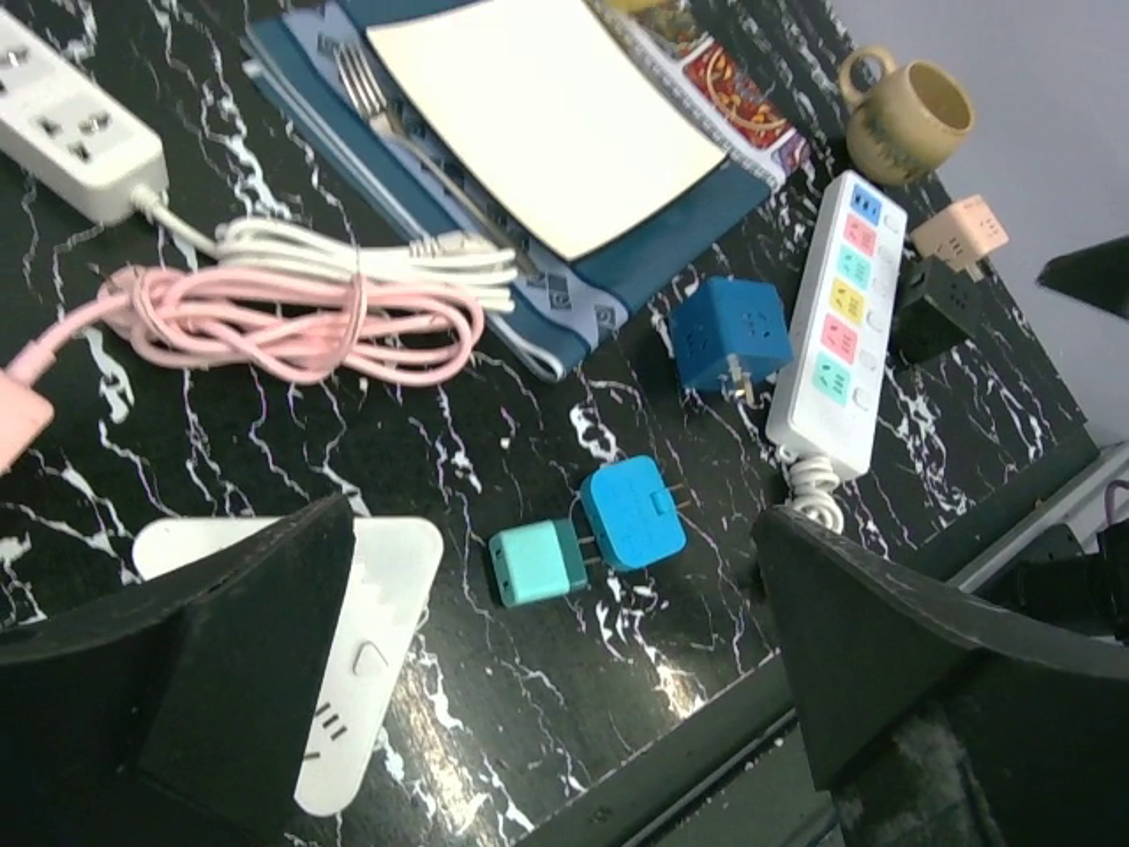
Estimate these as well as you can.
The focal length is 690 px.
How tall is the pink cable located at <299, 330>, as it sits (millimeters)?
The pink cable located at <299, 330> stands 50 mm high.
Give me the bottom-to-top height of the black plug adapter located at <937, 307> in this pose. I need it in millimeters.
The black plug adapter located at <937, 307> rises 62 mm from the table.
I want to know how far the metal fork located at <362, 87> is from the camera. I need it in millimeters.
From the viewpoint of this photo, the metal fork located at <362, 87> is 463 mm away.
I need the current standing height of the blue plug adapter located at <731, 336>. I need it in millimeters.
As it sits, the blue plug adapter located at <731, 336> is 60 mm tall.
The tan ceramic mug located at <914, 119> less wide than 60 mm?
Nope.
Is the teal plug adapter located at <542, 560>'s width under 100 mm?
Yep.
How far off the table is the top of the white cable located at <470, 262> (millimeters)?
Measured up from the table, the highest point of the white cable located at <470, 262> is at 42 mm.
